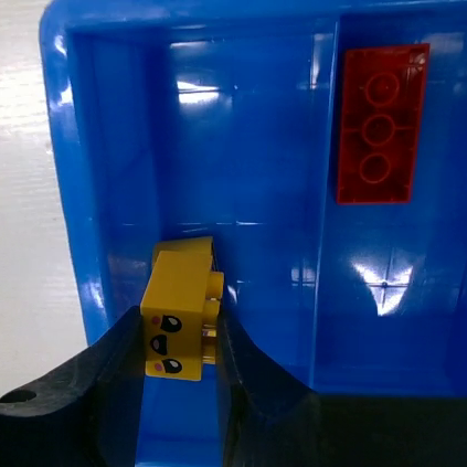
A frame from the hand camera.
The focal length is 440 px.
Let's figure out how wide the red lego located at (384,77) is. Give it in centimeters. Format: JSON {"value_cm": 3}
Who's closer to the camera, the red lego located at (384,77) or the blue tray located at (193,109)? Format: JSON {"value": "red lego"}
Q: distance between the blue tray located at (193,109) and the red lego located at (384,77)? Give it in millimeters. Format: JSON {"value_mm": 85}
